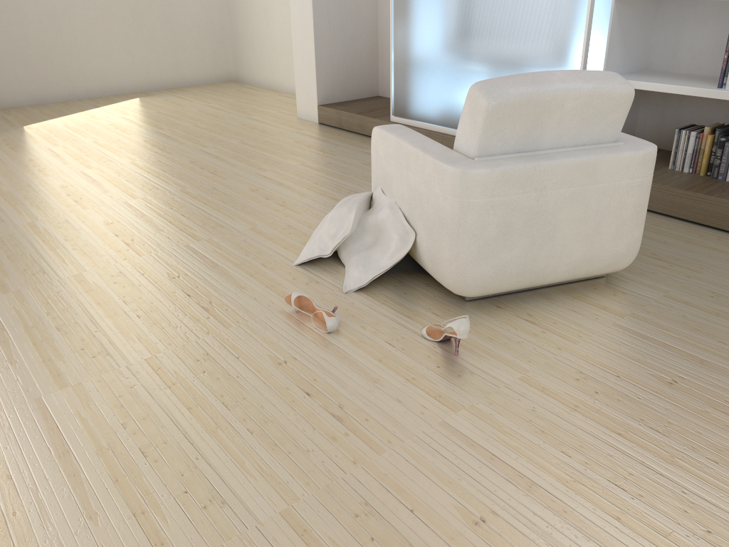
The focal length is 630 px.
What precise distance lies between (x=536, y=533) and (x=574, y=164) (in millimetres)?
1351

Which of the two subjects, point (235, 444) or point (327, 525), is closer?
point (327, 525)

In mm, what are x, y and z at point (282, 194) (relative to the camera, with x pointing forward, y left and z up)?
(3850, 501, 480)

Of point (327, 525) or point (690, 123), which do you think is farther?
point (690, 123)

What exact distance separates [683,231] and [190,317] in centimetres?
241

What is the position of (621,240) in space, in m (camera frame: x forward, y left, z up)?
(2.52, -1.03, 0.13)

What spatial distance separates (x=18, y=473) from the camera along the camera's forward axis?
170 centimetres

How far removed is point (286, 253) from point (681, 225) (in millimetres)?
2023

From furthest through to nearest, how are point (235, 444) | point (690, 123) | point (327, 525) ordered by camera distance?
point (690, 123)
point (235, 444)
point (327, 525)

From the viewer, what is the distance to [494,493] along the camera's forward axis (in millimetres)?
1594

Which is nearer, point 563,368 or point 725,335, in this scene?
point 563,368

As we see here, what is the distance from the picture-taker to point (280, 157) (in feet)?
15.3

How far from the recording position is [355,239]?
2853 mm

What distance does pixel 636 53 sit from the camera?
3823 mm

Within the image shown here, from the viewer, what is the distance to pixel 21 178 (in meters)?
4.30

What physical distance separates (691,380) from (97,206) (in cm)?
320

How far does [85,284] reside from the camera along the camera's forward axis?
276 cm

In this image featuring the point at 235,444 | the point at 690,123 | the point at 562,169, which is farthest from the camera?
the point at 690,123

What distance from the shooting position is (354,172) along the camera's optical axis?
427 centimetres

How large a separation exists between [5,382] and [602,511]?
6.11 feet

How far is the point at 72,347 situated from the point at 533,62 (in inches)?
117

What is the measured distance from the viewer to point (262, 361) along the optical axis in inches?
85.4

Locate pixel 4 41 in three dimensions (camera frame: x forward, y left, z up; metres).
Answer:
(6.58, 3.75, 2.42)
